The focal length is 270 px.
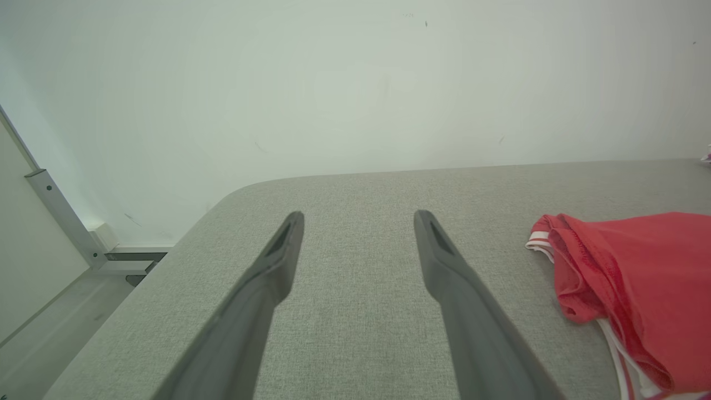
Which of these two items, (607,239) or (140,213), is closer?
(607,239)

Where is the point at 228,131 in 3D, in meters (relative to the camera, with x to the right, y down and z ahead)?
(-0.322, -0.199, 0.674)

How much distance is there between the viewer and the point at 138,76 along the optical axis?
2.021 feet

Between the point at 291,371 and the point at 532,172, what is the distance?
0.457 metres

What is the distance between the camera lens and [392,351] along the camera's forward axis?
0.713 feet

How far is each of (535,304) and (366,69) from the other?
21.46 inches

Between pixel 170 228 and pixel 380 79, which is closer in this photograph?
pixel 380 79

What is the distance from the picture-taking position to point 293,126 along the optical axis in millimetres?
659

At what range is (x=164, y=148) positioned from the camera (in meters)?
0.705

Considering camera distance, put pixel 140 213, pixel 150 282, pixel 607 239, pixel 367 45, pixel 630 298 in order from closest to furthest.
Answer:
pixel 630 298, pixel 607 239, pixel 150 282, pixel 367 45, pixel 140 213

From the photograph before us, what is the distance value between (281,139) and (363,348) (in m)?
0.574

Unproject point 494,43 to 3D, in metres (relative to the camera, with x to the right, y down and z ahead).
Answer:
(0.285, -0.348, 0.548)

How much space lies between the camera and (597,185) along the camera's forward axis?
0.386m

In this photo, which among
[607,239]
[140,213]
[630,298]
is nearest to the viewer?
[630,298]

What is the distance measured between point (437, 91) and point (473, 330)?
24.85 inches

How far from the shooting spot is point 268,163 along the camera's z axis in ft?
2.334

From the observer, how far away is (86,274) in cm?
75.0

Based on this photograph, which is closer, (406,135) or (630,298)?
(630,298)

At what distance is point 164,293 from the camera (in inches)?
11.83

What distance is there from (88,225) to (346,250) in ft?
3.249

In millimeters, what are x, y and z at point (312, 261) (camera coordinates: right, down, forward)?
(-50, 57, 306)

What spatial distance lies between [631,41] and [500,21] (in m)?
0.285

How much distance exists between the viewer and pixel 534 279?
10.01 inches
